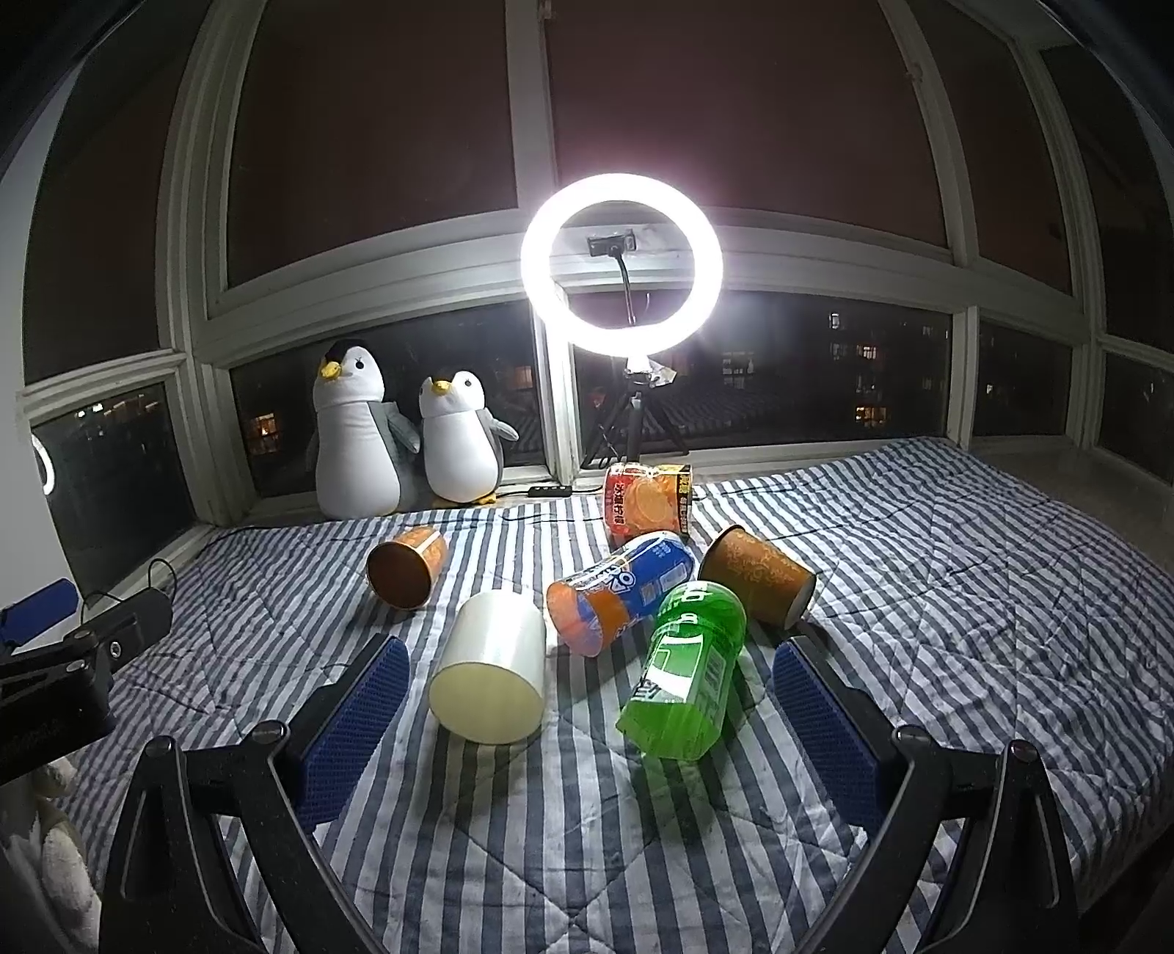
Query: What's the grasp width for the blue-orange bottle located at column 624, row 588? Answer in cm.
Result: 5.8cm
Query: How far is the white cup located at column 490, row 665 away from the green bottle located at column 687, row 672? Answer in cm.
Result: 11.6cm
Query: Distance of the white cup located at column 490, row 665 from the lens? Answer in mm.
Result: 254mm
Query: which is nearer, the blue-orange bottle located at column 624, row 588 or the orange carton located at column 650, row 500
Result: The blue-orange bottle
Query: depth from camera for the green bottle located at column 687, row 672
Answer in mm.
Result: 248mm
